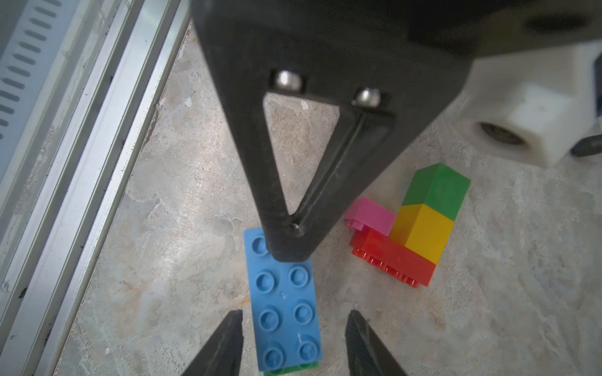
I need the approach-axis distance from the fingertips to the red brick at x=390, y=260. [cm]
Roughly 7.6 cm ahead of the tips.
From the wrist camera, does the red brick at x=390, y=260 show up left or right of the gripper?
right
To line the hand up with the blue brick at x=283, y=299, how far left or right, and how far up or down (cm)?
0.5 cm to the left and 0.6 cm up should do it.
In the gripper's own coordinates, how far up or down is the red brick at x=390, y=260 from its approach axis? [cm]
In the gripper frame, the vertical correction needed to align with the red brick at x=390, y=260 is 3.6 cm down.
